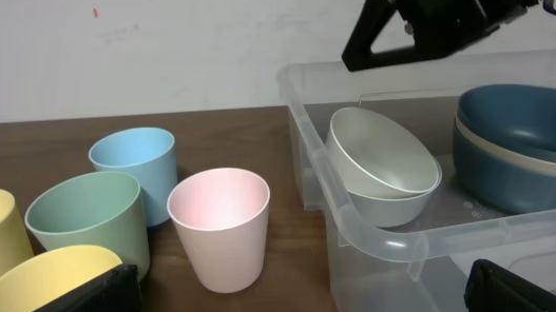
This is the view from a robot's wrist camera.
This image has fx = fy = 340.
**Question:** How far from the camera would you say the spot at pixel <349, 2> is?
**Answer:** 51.9 cm.

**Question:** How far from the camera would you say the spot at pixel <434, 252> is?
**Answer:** 14.7 cm.

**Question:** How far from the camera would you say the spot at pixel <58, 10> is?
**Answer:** 50.5 cm.

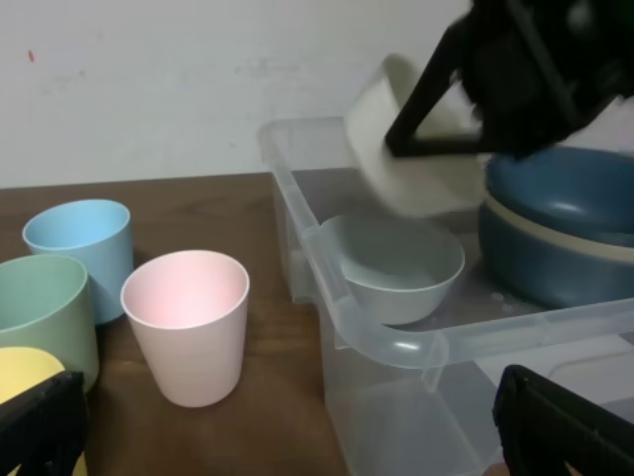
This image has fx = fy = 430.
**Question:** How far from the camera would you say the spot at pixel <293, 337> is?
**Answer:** 33.4 cm.

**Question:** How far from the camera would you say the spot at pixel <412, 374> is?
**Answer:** 16.9 cm.

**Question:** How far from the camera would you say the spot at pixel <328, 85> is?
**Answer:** 54.8 cm.

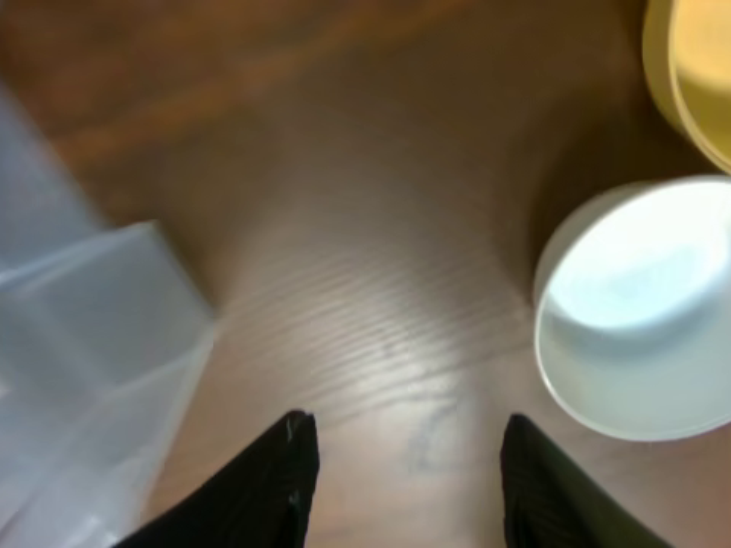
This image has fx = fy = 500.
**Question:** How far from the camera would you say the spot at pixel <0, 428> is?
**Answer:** 28.6 cm.

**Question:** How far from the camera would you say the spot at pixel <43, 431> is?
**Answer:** 28.6 cm.

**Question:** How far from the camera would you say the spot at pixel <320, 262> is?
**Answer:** 24.1 cm.

